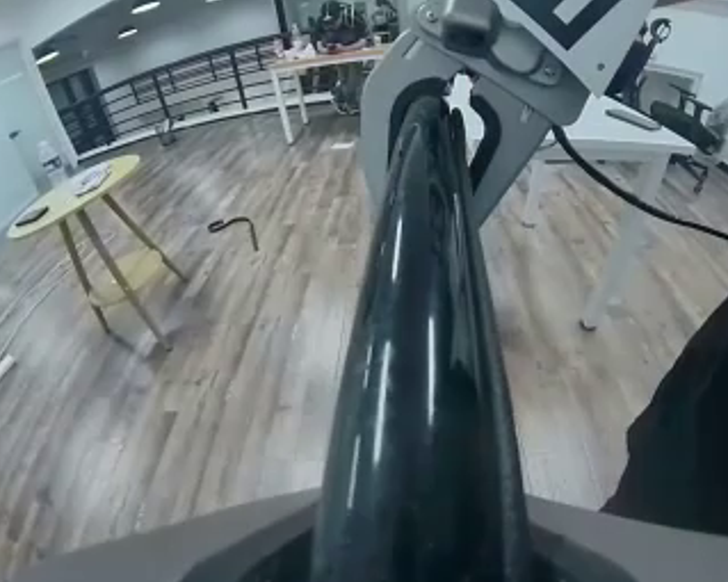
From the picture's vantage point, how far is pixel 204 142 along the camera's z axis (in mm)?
3740

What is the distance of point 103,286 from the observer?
1.395 m

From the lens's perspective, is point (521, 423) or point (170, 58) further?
point (170, 58)

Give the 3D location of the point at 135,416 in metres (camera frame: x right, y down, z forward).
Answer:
(-0.893, 0.469, 1.174)

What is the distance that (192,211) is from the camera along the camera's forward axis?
239.8 centimetres

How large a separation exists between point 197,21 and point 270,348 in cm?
470.8

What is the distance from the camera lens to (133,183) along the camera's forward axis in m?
3.191

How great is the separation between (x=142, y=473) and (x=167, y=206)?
216.3 cm

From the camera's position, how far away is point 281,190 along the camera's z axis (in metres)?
2.403

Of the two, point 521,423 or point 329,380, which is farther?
point 329,380

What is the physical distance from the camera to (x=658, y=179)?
2.322 feet

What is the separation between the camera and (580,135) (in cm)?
63.9

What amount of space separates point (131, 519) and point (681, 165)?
3.976m

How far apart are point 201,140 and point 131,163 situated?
3144 mm

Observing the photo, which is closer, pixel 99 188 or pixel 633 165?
pixel 99 188

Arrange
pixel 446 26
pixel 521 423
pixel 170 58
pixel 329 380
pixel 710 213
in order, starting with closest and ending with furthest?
pixel 446 26 < pixel 521 423 < pixel 329 380 < pixel 710 213 < pixel 170 58

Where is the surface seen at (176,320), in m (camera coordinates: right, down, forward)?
(-0.885, 0.130, 1.542)

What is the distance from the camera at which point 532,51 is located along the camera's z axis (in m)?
0.141

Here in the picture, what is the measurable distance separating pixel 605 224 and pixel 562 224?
0.261m

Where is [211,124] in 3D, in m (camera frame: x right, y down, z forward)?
(-2.114, -2.293, 4.395)

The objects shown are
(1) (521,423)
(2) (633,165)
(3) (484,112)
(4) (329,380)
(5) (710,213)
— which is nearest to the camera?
(3) (484,112)

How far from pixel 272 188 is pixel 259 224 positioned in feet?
1.647

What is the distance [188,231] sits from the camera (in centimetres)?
217.5
